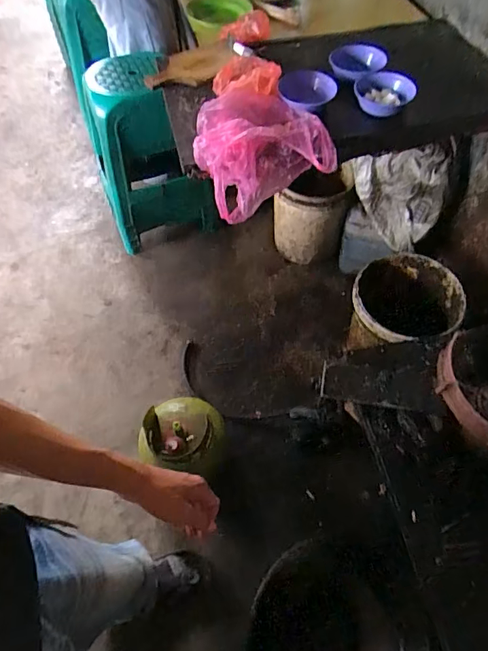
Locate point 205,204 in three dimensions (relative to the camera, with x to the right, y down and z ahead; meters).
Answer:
(-0.155, -0.488, 1.825)

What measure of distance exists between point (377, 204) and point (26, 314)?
4.507 ft

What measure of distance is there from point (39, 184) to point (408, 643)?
2.236m

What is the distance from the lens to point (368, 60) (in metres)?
1.232

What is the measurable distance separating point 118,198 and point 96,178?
1.593 feet

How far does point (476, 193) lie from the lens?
1.451 metres

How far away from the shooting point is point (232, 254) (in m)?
1.907

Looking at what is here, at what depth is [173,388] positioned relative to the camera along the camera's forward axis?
63.90 inches

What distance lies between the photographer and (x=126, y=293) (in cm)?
179.8

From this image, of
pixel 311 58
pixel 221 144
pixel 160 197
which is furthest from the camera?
pixel 160 197

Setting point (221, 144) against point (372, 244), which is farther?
point (372, 244)

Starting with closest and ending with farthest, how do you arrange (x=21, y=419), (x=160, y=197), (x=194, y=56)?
1. (x=21, y=419)
2. (x=194, y=56)
3. (x=160, y=197)

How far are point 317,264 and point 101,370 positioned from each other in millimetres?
932

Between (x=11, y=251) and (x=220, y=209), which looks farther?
(x=11, y=251)

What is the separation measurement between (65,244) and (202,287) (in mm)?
665

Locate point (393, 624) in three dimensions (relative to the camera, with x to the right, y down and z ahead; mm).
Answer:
(374, 750, 1130)

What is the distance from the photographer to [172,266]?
192.6cm

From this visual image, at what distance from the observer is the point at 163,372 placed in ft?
5.392

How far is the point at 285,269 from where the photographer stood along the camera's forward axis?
1.864 meters

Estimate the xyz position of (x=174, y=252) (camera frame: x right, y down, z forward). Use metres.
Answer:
(-0.296, -0.310, 1.915)

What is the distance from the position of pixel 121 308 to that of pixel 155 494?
1.323 metres

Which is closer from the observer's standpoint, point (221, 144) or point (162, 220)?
point (221, 144)

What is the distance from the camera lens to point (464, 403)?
2.744 ft
